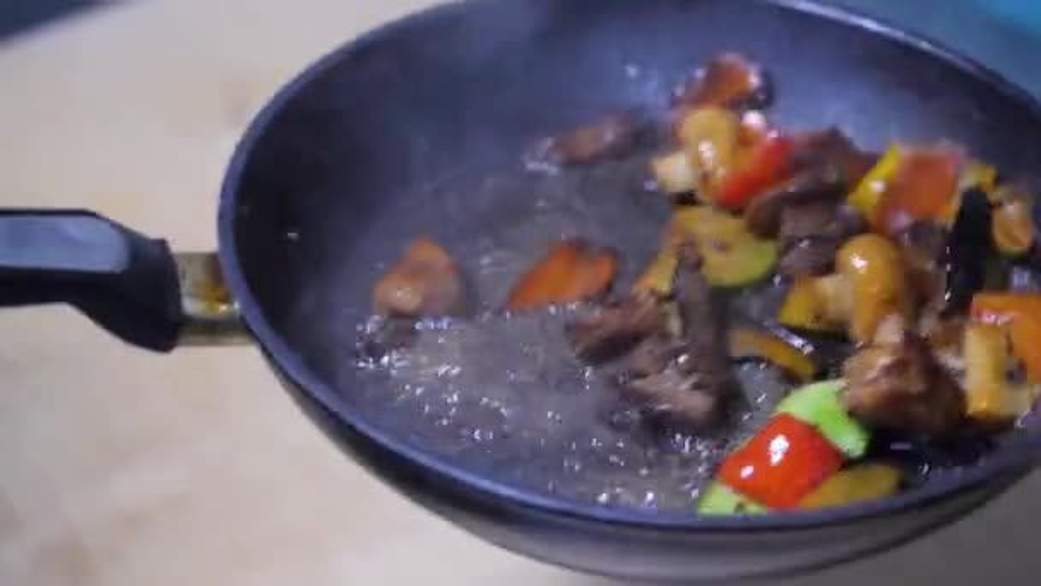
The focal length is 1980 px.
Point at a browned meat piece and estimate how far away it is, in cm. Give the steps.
Location: (695, 358)
Edges: (684, 425), (695, 249)
Apparent size = sqrt((695 - 684)**2 + (425 - 249)**2) = 176 px
Actual size ~ 4.8 cm
Depth = focal length * actual size / apparent size = 1980 * 4.8 / 176 = 54.0 cm
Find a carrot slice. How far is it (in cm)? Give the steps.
Location: (565, 276)
Edges: (507, 300), (617, 254)
Apparent size = sqrt((617 - 507)**2 + (300 - 254)**2) = 119 px
Actual size ~ 3.6 cm
Depth = focal length * actual size / apparent size = 1980 * 3.6 / 119 = 59.9 cm
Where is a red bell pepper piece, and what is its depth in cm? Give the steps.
Location: (781, 463)
Edges: (719, 478), (834, 448)
Apparent size = sqrt((834 - 719)**2 + (478 - 448)**2) = 119 px
Actual size ~ 3.0 cm
Depth = focal length * actual size / apparent size = 1980 * 3.0 / 119 = 49.9 cm
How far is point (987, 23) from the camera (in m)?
0.75
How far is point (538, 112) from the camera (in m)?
0.65
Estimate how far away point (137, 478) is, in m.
0.61
